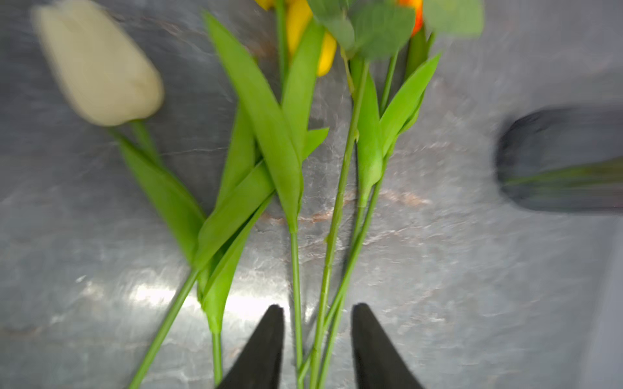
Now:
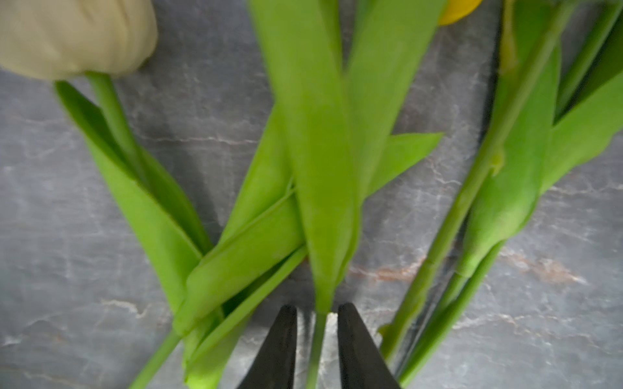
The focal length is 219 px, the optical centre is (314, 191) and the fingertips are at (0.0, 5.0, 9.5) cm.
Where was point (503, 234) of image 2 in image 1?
[375, 179]
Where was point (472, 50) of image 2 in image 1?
[337, 84]
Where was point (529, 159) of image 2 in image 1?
[374, 136]
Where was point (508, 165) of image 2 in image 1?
[363, 141]
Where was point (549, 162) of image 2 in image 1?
[383, 137]
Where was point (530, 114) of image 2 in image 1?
[368, 113]
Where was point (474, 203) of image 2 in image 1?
[356, 164]
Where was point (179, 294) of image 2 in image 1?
[191, 246]
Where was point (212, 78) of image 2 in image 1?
[192, 114]
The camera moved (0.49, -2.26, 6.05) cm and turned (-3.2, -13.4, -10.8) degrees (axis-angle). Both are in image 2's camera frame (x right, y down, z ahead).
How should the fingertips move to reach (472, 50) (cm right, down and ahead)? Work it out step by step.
In image 1: (337, 84)
Lens distortion: small
With the camera's turn undone = (337, 84) rotated by (3.2, 13.4, 10.8) degrees = (416, 73)
Shift in x = 416 - 472 = -56 px
Pixels from centre = 416 - 314 = 102 px
Depth = (focal length × move right - pixels from centre × move ahead) / shift = (219 × 0.49 - 102 × 6.05) / (-56) = (107.31 - 617.1) / (-56) = -509.79 / (-56) = 9.1 cm
Right of the camera ≈ 6.6 cm
Down from the camera ≈ -5.6 cm
Offset = (right, down, depth) - fingertips = (6.6, -5.6, 9.1) - (0.0, 5.0, 9.5) = (6.6, -10.6, -0.4) cm
Would the fingertips close on that exact spot? no
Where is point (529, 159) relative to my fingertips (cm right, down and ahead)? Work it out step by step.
In image 1: (374, 136)
Lens distortion: small
With the camera's turn undone = (374, 136) rotated by (3.2, 13.4, 10.8) degrees = (447, 135)
Shift in x = 447 - 529 = -82 px
Pixels from centre = 447 - 314 = 133 px
Depth = (focal length × move right - pixels from centre × move ahead) / shift = (219 × 0.49 - 133 × 6.05) / (-82) = (107.31 - 804.65) / (-82) = -697.34 / (-82) = 8.5 cm
Right of the camera = (x - centre x) × depth / focal length = (529 - 314) × 8.5 / 219 = 8.3 cm
Down from the camera = (y - centre y) × depth / focal length = (159 - 191) × 8.5 / 219 = -1.2 cm
Offset = (right, down, depth) - fingertips = (8.3, -1.2, 8.5) - (0.0, 5.0, 9.5) = (8.3, -6.2, -1.0) cm
Would the fingertips close on that exact spot? no
